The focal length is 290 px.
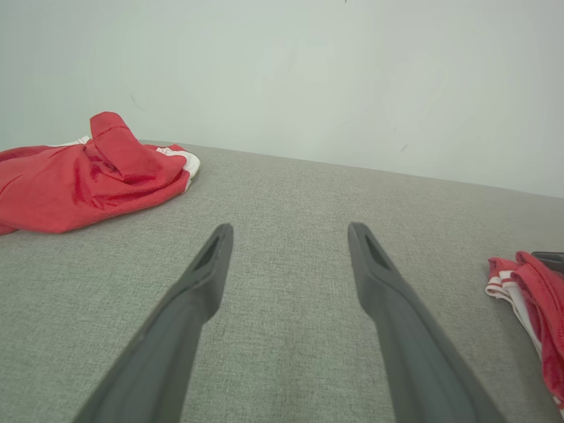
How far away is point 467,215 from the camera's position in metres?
0.350

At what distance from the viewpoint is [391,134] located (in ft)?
1.985

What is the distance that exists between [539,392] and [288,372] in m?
0.176

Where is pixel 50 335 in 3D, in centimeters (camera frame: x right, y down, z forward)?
(-15.3, 8.2, 18.0)

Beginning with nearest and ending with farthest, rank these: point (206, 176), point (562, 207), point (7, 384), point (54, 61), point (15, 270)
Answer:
point (7, 384)
point (15, 270)
point (206, 176)
point (562, 207)
point (54, 61)

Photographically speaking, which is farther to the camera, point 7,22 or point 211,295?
point 7,22

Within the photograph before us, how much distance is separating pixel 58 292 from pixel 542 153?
859mm

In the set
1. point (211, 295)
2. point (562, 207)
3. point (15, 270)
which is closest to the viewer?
point (211, 295)

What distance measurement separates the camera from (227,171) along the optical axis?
1.261ft

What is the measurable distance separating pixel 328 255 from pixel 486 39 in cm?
55.2

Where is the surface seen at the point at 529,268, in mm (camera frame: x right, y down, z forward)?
(203, 46, 219)

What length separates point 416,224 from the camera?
315 mm

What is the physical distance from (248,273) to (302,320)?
0.059m

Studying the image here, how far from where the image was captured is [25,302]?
19.7 centimetres

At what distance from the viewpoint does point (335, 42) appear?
21.04 inches

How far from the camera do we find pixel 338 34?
52.8 cm

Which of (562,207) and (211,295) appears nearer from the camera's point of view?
(211,295)

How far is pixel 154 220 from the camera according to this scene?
0.910ft

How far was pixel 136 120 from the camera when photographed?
624mm

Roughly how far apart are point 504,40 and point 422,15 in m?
0.165

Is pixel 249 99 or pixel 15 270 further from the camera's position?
pixel 249 99

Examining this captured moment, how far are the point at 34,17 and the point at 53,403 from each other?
0.716 metres

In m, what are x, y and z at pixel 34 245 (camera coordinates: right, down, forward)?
(-0.215, 0.030, 0.240)
